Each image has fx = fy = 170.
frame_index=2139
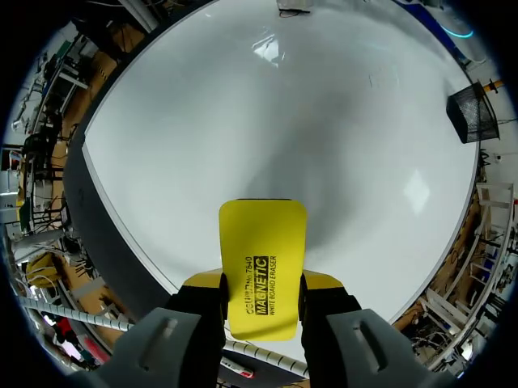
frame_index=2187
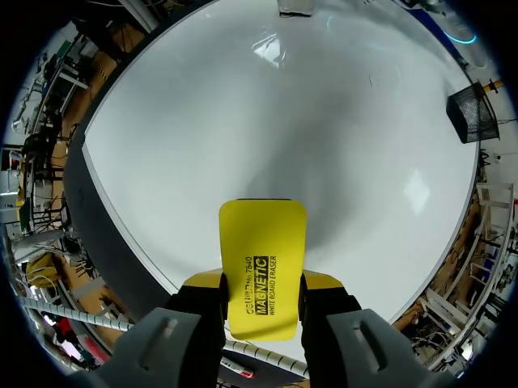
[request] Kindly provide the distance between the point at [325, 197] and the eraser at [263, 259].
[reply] ~3.4 in
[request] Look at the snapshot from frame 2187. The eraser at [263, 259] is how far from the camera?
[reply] Looks like 3.4 in.
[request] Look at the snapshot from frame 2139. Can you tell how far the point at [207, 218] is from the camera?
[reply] 6.0 in.
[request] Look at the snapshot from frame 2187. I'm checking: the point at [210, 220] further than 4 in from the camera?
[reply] Yes
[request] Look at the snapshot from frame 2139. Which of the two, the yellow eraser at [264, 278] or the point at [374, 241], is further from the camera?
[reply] the point at [374, 241]
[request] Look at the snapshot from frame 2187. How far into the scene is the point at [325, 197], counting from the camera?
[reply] It's roughly 5.7 in from the lens.
